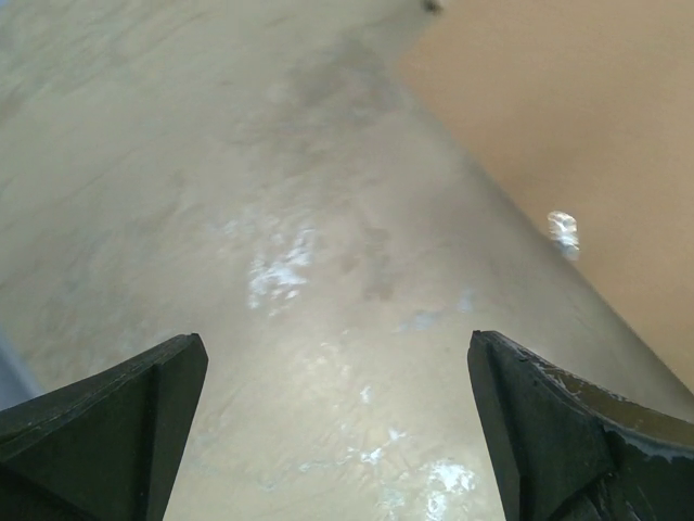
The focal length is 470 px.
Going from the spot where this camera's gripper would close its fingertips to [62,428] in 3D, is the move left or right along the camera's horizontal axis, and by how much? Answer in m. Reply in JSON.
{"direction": "left", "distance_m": 0.046}

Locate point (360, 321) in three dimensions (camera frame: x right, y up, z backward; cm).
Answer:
(1.1, -4.9, -37.0)

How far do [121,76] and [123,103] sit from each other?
24mm

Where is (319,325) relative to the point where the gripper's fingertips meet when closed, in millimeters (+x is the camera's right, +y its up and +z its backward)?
(-19, -25, -225)

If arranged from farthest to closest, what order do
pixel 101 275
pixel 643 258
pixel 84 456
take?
pixel 101 275 → pixel 643 258 → pixel 84 456

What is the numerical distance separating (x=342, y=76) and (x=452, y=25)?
0.17 m

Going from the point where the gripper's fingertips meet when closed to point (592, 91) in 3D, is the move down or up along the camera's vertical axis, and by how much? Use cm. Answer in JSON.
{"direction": "up", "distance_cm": 10.4}

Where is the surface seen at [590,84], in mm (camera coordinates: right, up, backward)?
(112, 81, -209)

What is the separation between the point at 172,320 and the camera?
0.39 metres

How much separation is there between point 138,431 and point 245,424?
0.29m

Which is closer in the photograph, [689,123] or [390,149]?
[689,123]

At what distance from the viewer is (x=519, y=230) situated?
362 millimetres

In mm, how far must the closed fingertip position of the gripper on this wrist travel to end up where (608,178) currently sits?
160

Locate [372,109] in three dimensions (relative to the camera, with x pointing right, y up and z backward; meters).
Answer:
(0.021, 0.123, -0.379)

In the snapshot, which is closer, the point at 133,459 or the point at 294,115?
the point at 133,459

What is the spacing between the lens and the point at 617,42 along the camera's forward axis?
20.2 cm

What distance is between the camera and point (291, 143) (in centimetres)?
38.4

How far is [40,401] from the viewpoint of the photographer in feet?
0.30

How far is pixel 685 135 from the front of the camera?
20.0 centimetres

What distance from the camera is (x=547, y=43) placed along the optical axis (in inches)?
8.36

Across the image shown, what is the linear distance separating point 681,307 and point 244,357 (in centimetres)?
29.8

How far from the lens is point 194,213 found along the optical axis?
38.9 centimetres

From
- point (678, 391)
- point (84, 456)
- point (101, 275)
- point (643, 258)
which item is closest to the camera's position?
point (84, 456)

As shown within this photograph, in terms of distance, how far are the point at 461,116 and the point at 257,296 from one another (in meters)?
0.22

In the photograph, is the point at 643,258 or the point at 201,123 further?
the point at 201,123

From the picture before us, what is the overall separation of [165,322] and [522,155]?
302 millimetres

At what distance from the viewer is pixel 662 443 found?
0.06 meters
